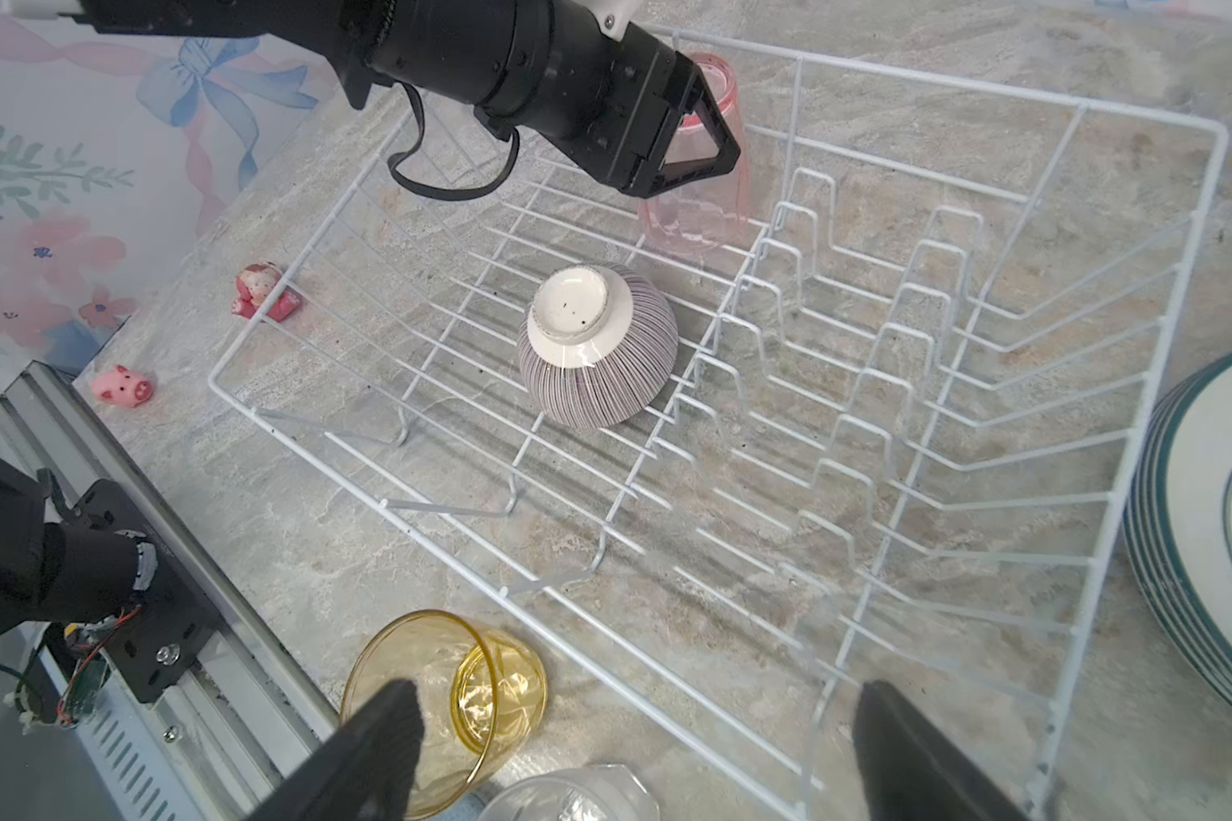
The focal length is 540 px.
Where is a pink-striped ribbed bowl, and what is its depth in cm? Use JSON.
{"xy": [600, 357], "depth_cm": 32.2}
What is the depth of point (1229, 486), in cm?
25.9
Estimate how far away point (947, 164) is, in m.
0.395
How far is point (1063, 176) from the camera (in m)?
0.370
